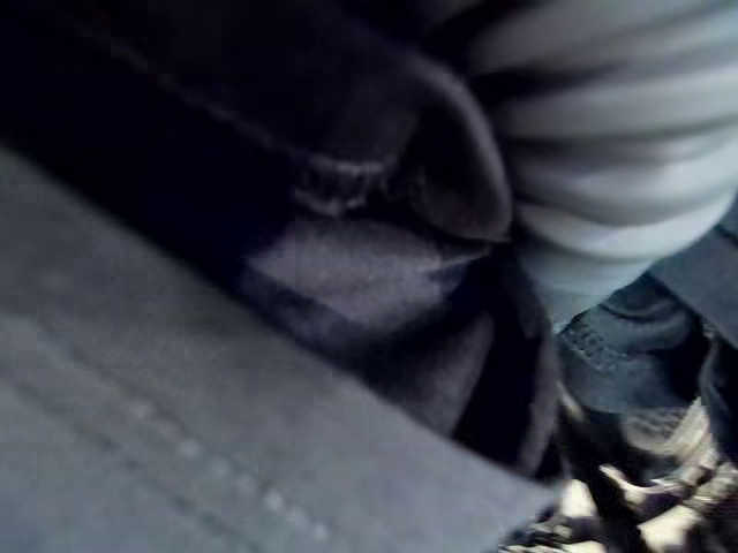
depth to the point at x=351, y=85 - 6.1 cm
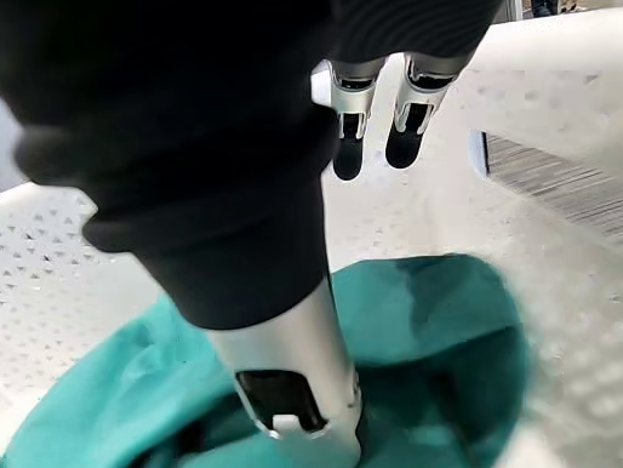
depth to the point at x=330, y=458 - 8.5 cm
